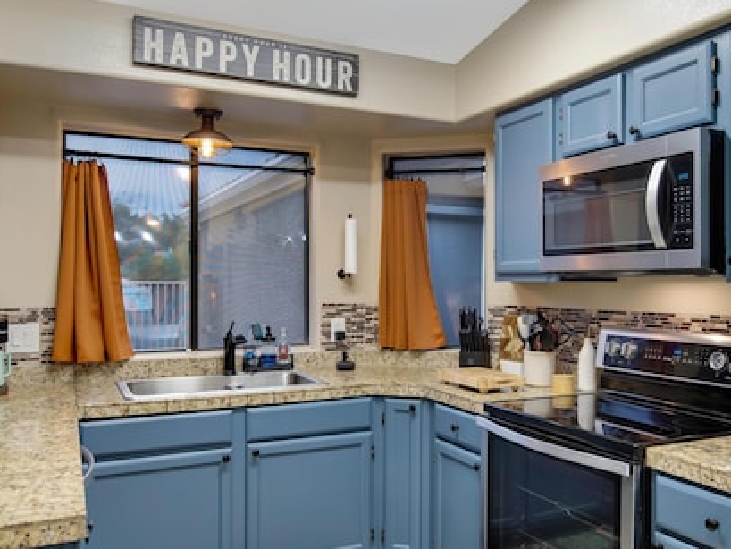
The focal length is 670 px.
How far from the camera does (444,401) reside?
2.77 m

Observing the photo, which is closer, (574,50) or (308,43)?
(574,50)

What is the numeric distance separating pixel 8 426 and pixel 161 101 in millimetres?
1549

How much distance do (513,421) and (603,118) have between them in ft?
3.88

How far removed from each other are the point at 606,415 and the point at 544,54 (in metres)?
1.50

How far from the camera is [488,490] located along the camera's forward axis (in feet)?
7.90

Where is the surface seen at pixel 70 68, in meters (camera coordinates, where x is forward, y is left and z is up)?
(2.68, 1.10, 0.77)

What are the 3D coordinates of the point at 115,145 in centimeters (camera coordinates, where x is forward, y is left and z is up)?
(338, 119, 62)

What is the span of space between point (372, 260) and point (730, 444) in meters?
2.26

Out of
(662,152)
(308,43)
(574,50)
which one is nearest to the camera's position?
(662,152)

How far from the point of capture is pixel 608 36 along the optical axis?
7.86 ft

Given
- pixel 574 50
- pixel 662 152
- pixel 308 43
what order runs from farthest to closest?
pixel 308 43 > pixel 574 50 > pixel 662 152

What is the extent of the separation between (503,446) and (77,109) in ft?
7.96

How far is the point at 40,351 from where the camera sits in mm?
3107

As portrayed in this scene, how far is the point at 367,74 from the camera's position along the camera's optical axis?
3.13 metres

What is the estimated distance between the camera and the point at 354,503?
293 cm

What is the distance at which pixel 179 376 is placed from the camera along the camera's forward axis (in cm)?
331

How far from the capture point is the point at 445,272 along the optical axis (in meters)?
3.68

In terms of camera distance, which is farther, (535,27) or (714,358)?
(535,27)

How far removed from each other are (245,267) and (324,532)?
1.42 metres

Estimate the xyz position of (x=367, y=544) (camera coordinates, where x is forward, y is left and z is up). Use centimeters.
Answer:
(294, -1, -120)

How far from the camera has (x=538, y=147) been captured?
2835 mm

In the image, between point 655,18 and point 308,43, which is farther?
point 308,43
